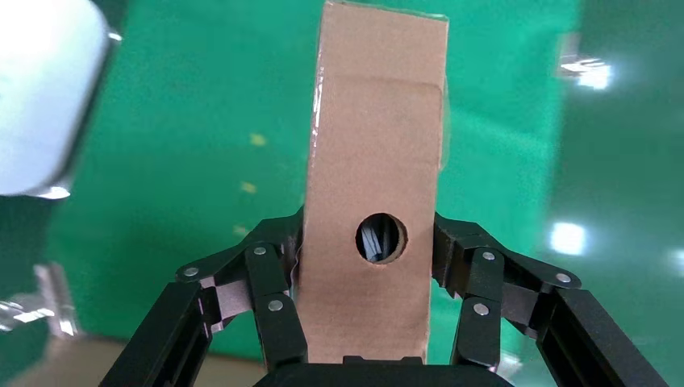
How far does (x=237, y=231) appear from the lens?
392mm

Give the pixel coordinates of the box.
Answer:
(376, 153)

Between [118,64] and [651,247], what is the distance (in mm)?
784

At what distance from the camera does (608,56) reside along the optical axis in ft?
1.789

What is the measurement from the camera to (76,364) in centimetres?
36.0

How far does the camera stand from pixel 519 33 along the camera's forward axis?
0.485m

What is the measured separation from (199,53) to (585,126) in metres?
0.554

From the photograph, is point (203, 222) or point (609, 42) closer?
point (203, 222)

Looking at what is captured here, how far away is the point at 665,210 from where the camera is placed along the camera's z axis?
56.1cm

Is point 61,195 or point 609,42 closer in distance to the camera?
point 61,195

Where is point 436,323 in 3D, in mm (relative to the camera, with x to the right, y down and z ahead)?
(113, 154, 428)

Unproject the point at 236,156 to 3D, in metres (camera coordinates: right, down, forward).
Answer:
(-0.120, -0.046, 0.393)

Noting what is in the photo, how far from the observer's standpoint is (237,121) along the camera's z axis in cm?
39.4

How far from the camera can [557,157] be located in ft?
1.711

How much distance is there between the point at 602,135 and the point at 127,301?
2.255 feet

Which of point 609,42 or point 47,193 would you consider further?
point 609,42

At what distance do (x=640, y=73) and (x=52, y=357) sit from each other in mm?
878

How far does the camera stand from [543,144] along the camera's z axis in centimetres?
48.3
